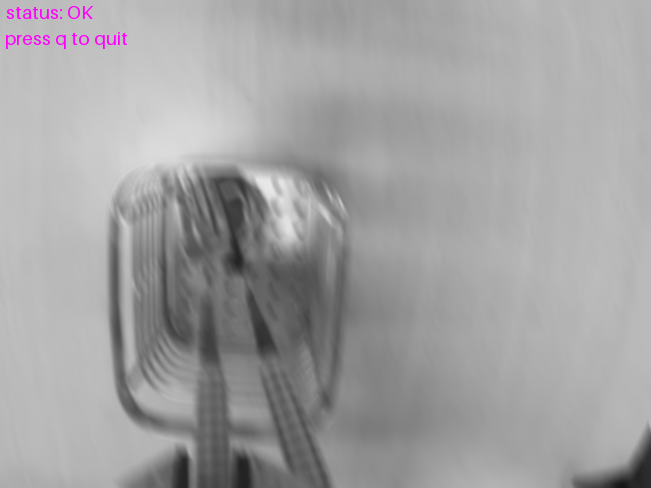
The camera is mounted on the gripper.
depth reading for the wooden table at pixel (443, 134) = 269 mm.
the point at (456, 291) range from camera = 289 mm.
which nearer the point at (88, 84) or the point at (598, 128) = The point at (88, 84).
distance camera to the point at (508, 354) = 303 mm.
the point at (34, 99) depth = 239 mm.
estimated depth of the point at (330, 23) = 250 mm.
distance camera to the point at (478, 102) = 267 mm.
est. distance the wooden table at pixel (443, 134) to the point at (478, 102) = 30 mm.
